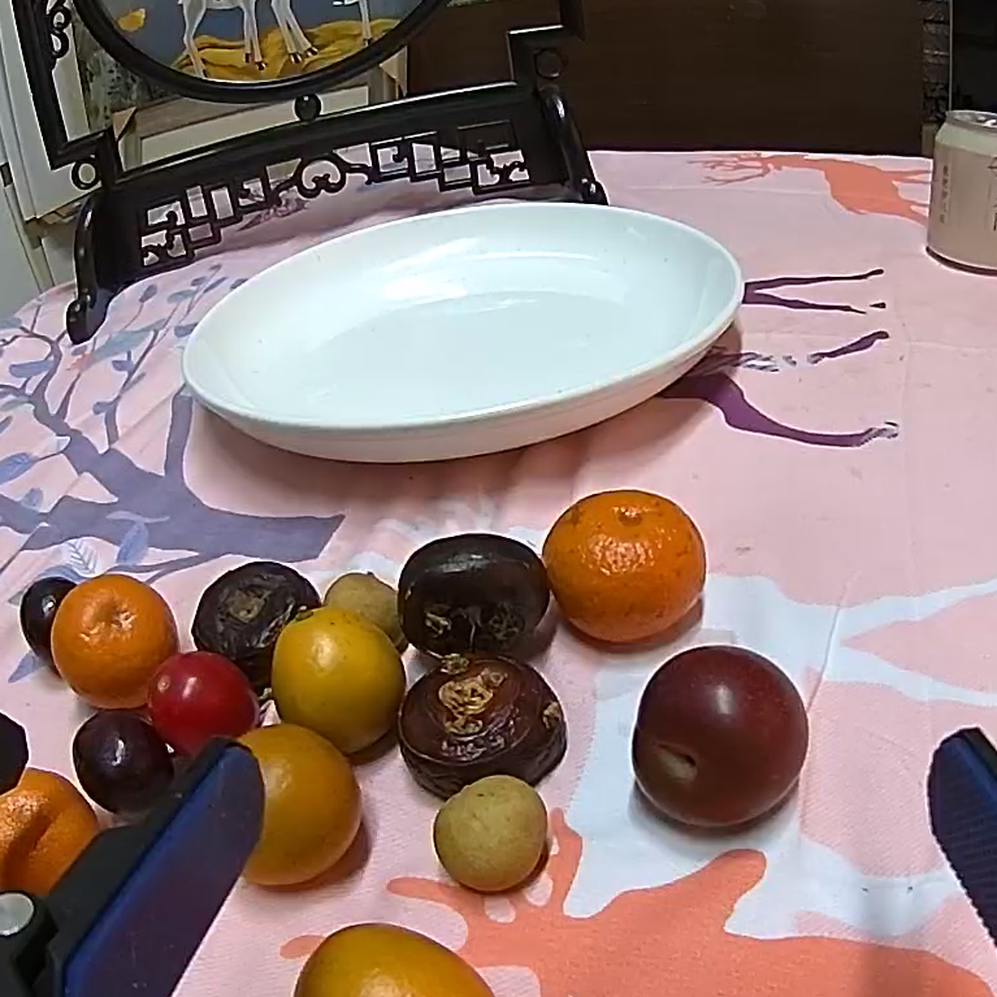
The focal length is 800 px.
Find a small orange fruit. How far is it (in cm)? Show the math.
Pixel: (621, 558)
Edges: (551, 588), (702, 540)
Span in pixels = √((702 - 551)² + (588 - 540)²) = 158 px
True span ≈ 4.2 cm
Distance = focal length × true span / span in pixels = 800 × 4.2 / 158 = 21.3 cm
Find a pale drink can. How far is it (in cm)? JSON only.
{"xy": [983, 182], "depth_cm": 38.5}
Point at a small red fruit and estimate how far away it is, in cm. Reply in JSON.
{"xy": [203, 698], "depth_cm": 17.9}
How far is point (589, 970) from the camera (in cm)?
14.7
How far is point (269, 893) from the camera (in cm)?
16.2
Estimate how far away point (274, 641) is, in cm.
20.7
